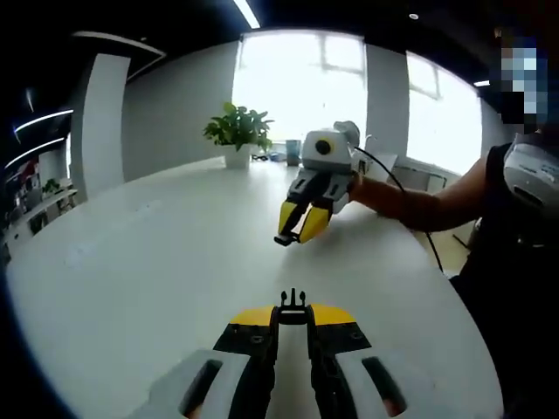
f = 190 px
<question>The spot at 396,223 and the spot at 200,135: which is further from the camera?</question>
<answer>The spot at 200,135, by depth.</answer>
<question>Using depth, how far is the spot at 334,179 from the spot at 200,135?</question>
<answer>Best guess: 2.52 m.</answer>
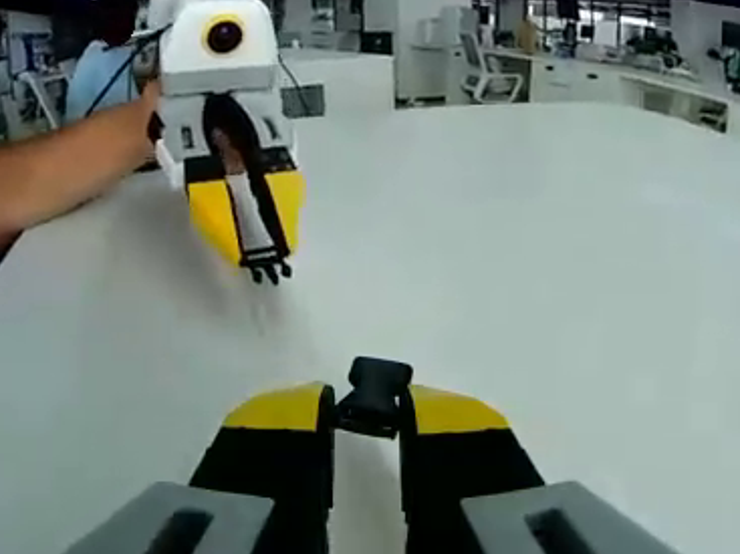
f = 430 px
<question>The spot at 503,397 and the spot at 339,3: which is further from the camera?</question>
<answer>The spot at 339,3, by depth.</answer>
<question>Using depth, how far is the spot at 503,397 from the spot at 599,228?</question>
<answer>Best guess: 0.19 m.</answer>
